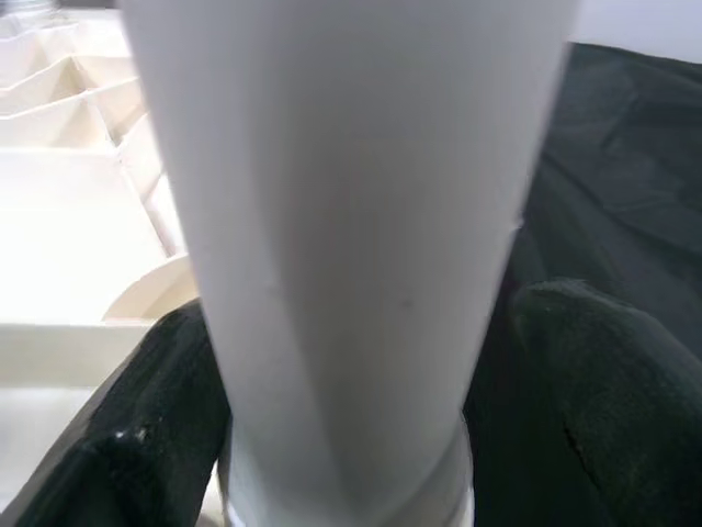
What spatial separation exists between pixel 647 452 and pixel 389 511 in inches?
1.46

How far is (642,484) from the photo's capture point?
6.1 centimetres

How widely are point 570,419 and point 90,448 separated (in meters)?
0.072

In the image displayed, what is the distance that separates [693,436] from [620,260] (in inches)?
7.45

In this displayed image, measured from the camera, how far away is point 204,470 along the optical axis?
0.067m

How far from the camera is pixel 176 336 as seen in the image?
0.227 feet

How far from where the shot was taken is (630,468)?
6.2 cm

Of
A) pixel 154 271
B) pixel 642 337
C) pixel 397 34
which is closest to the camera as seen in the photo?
pixel 397 34

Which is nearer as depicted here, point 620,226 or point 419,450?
point 419,450

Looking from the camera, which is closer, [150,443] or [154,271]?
[150,443]

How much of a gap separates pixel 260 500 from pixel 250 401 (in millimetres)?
19

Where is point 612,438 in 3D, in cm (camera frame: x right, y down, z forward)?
(3.9, 2.7, 6.5)

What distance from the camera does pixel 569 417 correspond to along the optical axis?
0.073 meters

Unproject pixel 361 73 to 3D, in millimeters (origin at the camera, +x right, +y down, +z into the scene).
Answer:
(1, -19, 46)

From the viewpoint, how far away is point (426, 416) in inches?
2.52

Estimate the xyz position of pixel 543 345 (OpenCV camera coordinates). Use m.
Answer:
(0.036, 0.016, 0.082)

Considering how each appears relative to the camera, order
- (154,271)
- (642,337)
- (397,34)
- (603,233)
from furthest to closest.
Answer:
(603,233) → (154,271) → (642,337) → (397,34)

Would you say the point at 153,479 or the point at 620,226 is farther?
the point at 620,226

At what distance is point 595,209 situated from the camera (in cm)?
25.7

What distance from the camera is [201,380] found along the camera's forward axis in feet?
0.219

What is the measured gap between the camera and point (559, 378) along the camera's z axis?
76 millimetres
